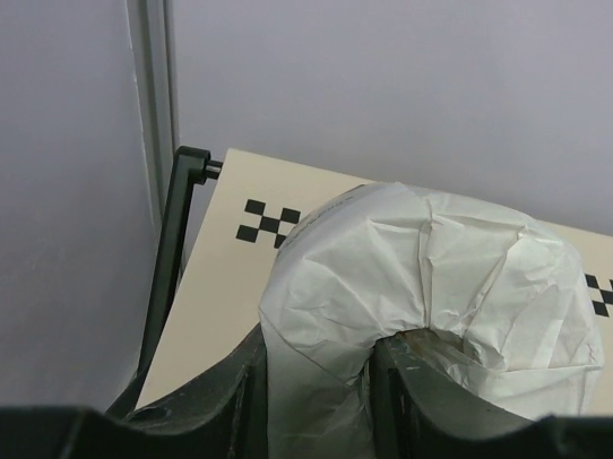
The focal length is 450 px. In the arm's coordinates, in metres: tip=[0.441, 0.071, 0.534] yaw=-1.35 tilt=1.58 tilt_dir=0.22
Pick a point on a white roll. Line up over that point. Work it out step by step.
White roll: at (393, 259)
Spot straight below the gripper: (324, 328)
Offset right in the image ≈ 0.009 m
Offset up in the image ≈ -0.005 m (measured parallel to the ground, though from here the point appears above the landing spot)
Image right, in the arm's axes = (cos(yaw), sin(yaw)) = (cos(-1.35), sin(-1.35)) = (0.219, -0.976)
Image up, in the arm's axes = (-sin(yaw), cos(yaw)) = (0.976, 0.219)
Move = offset right × image right + offset up × image up = 0.009 × (0.219, -0.976) + (-0.005) × (0.976, 0.219) = (-0.003, -0.010) m
Target = tip + move = (0.441, 0.071) + (-0.003, -0.010) = (0.438, 0.061) m
Length of the move = √((-0.003)² + (-0.010)²) = 0.010 m
Lined up already (within 0.02 m)? 0.010 < 0.02, so yes
